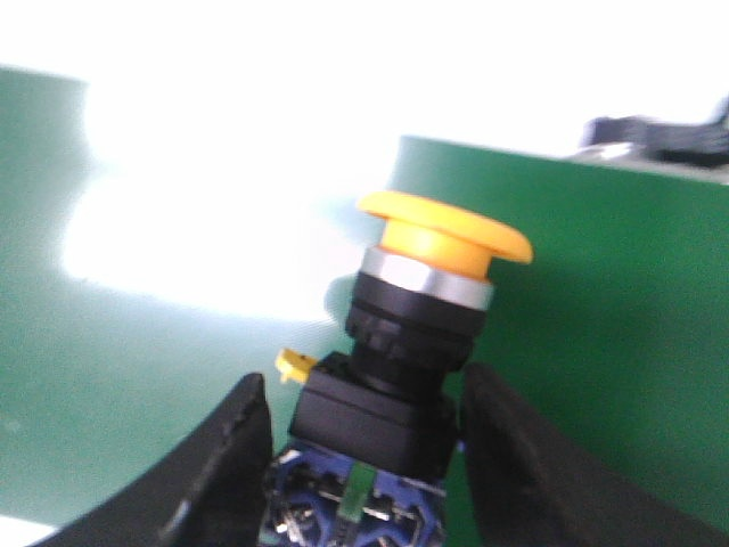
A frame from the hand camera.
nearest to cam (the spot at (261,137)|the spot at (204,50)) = spot at (261,137)
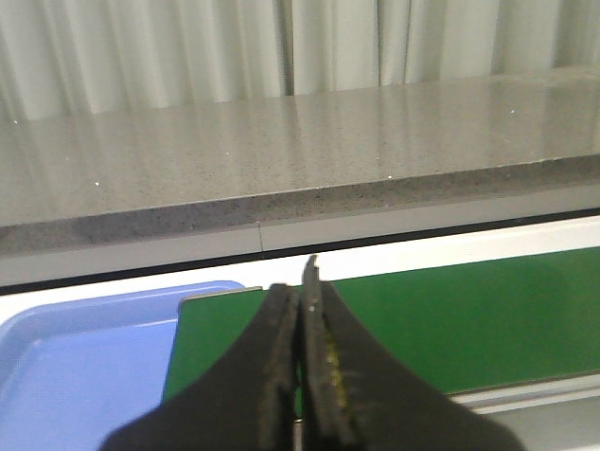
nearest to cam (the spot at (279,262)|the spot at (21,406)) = spot at (21,406)
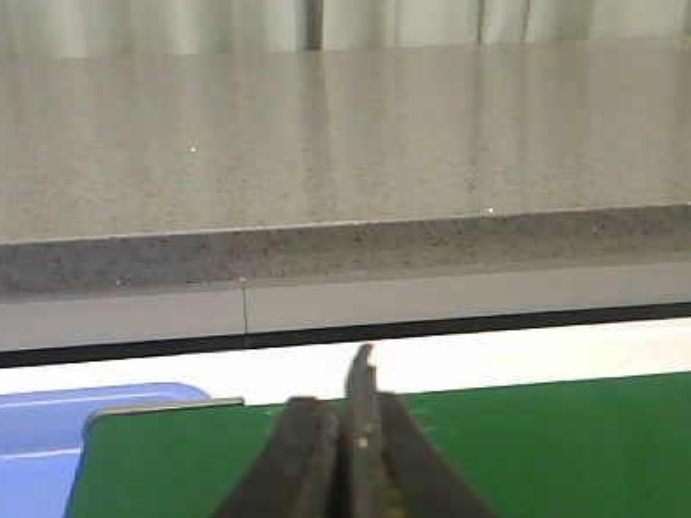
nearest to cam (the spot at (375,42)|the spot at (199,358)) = spot at (199,358)
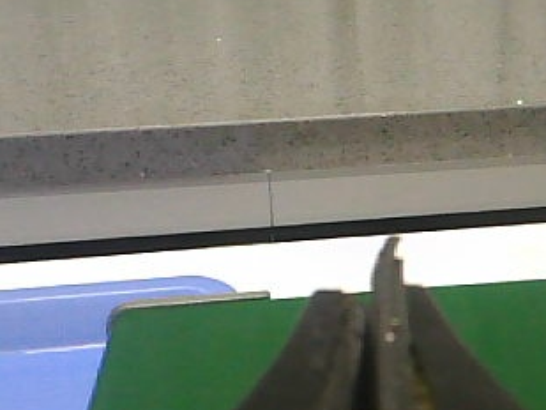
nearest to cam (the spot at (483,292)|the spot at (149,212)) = spot at (483,292)
